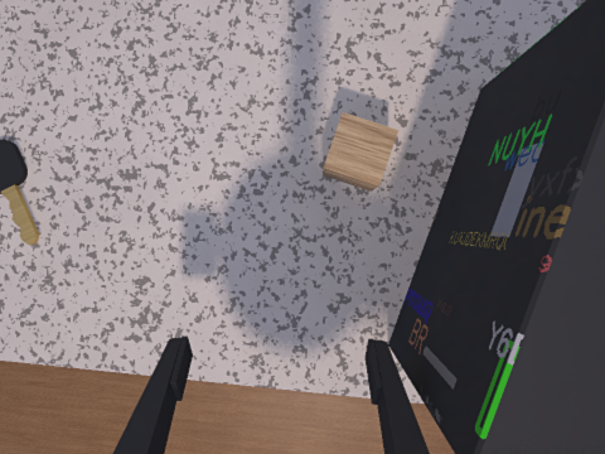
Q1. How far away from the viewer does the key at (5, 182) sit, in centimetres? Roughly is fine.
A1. 18 cm

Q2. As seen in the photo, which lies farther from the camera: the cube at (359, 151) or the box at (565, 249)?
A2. the cube

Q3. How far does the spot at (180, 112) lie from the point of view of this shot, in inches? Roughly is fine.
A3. 7 in

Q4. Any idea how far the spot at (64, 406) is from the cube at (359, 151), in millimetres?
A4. 1229 mm

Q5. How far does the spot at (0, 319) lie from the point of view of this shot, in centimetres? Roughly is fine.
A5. 18 cm

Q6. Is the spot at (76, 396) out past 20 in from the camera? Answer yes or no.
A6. yes

